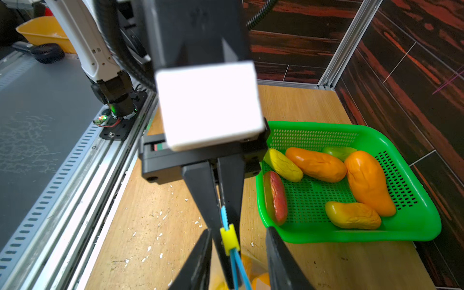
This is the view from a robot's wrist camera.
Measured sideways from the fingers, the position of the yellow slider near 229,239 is 4mm left.
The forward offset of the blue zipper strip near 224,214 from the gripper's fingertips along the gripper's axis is 12mm.
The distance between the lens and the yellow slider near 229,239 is 97mm.
